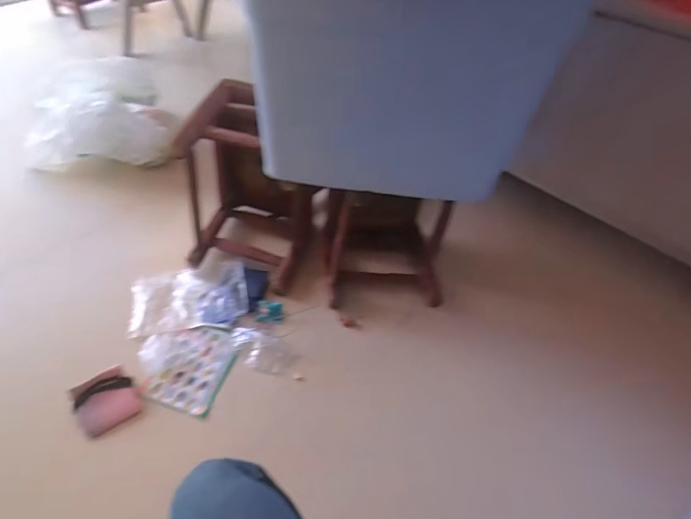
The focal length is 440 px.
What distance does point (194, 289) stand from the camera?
1091 mm

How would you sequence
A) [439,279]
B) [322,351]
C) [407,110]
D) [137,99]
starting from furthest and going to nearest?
1. [137,99]
2. [439,279]
3. [322,351]
4. [407,110]

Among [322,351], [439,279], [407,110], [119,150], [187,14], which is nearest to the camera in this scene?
[407,110]

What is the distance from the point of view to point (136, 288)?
1085 mm

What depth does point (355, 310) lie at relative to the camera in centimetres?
106.8

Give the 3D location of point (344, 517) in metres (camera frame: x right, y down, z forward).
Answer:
(-0.004, 0.504, 0.870)

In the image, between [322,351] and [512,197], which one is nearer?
[322,351]

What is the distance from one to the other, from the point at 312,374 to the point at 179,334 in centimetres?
32.3

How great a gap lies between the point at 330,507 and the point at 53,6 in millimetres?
2617

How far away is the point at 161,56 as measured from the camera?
7.256ft

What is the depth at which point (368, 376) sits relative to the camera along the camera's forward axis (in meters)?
1.03

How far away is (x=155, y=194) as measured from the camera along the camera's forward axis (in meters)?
1.42

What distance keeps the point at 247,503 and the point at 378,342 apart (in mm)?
676

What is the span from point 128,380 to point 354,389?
1.605 feet

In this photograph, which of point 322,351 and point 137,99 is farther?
point 137,99

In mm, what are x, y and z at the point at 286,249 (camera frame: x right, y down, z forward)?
(-166, -28, 1237)

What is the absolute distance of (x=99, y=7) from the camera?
2.16m

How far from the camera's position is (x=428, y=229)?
1.21m

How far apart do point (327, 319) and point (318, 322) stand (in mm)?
22

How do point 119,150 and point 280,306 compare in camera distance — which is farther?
point 119,150

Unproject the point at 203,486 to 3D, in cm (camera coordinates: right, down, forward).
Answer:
(-14.8, 23.6, 45.4)

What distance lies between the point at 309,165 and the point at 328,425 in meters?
0.55

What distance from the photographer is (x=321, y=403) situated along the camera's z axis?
3.159 ft
